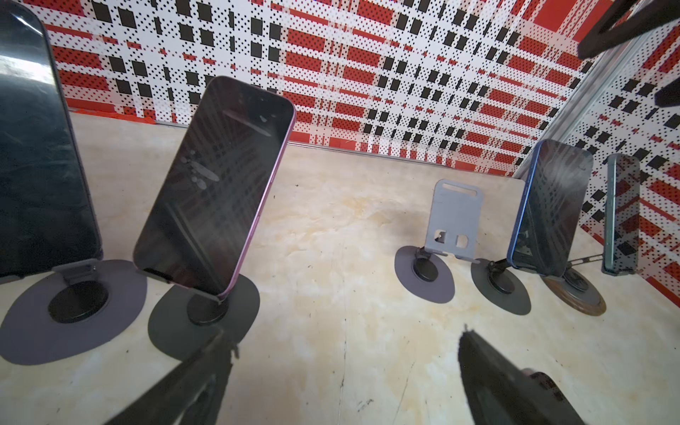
If the black phone at x=622, y=207 tows the purple-edged phone at x=202, y=222 behind it, which way is the pair heading in the image, left or right?
(A) left
(B) right
-> (B)
To tow the purple-edged phone at x=202, y=222 farther from the black phone at x=622, y=207, which way should the robot drag it, right or left?
(A) left
(B) right
-> (A)
